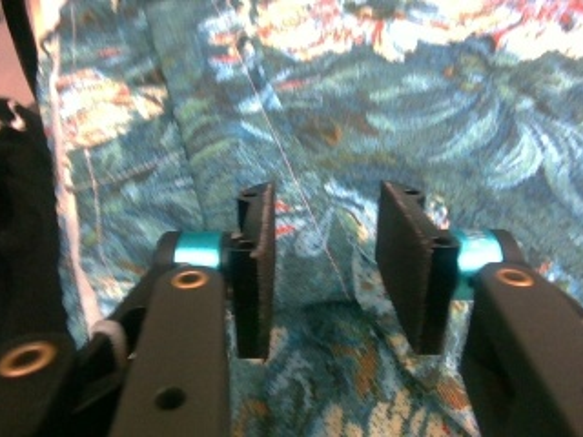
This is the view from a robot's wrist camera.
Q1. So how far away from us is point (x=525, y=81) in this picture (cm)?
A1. It's 17.0 centimetres away.

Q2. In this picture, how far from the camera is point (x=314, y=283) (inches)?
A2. Roughly 4.8 inches.

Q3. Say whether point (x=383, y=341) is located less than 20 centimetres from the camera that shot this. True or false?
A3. true

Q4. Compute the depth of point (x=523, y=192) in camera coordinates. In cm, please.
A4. The camera is 13.9 centimetres from point (x=523, y=192).

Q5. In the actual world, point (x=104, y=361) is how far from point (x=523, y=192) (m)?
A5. Straight line: 0.138 metres.

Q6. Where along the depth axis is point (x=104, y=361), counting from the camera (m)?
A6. Estimated at 0.062 metres.

